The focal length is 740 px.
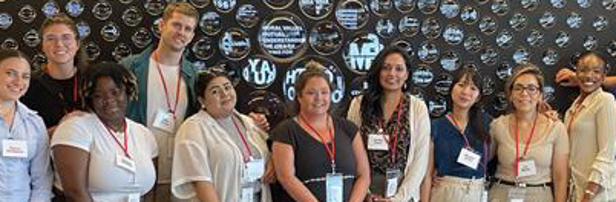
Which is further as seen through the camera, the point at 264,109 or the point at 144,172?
the point at 264,109

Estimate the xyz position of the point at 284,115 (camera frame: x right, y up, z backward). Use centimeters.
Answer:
(-13, -8, -418)

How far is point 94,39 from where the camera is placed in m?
4.26

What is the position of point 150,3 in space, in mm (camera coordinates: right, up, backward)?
(-842, 527, -4202)

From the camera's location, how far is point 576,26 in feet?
12.9

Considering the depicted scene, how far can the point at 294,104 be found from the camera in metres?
3.53

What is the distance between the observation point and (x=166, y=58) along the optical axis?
3.74 meters

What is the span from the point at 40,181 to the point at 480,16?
2.31 metres

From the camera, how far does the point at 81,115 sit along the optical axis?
125 inches

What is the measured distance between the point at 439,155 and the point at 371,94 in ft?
1.45

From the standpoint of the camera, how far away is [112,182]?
3.19 meters

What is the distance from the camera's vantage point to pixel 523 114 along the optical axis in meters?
3.47

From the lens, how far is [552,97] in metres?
3.98

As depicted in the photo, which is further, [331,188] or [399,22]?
[399,22]

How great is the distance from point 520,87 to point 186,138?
5.04ft

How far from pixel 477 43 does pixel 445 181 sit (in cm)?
91

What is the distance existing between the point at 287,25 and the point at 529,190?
5.23 ft

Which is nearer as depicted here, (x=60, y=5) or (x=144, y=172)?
(x=144, y=172)

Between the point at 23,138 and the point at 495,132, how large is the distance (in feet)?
6.83

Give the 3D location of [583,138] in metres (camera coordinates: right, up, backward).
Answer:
(1.31, -0.18, -3.43)

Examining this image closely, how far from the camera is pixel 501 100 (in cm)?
403
